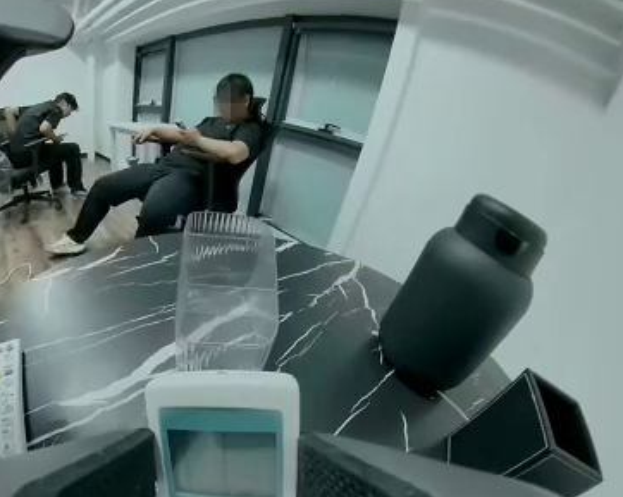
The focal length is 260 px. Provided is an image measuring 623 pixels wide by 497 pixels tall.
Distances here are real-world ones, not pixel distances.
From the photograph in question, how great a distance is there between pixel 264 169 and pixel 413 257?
4.685ft

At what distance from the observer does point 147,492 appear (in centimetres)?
5.3

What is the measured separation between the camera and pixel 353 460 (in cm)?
6.0

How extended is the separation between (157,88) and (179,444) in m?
3.998

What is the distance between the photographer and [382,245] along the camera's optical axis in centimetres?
158.8

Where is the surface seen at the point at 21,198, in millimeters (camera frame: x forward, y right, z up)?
(1630, -2779, 717)

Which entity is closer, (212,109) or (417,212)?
(417,212)

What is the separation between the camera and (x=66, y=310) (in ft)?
0.686

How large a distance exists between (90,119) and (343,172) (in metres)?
4.266

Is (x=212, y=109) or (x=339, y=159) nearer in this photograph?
(x=339, y=159)

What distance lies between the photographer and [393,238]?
1.546 m

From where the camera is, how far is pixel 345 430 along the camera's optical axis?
0.701 feet

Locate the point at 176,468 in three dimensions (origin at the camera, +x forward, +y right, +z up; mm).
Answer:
(60, -42, -75)

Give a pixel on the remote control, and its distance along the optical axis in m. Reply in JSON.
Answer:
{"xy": [226, 453], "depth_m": 0.066}

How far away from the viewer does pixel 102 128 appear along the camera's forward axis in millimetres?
3356

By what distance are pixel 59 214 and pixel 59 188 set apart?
64.4 centimetres

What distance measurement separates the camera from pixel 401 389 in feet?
0.950
